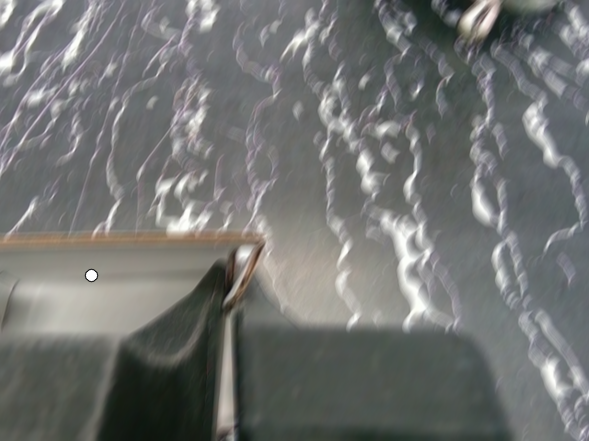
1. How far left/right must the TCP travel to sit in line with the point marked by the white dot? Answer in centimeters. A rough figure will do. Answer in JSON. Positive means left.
{"left_cm": 7}
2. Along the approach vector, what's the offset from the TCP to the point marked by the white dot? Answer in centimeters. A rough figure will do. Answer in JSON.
{"estimate_cm": 3}
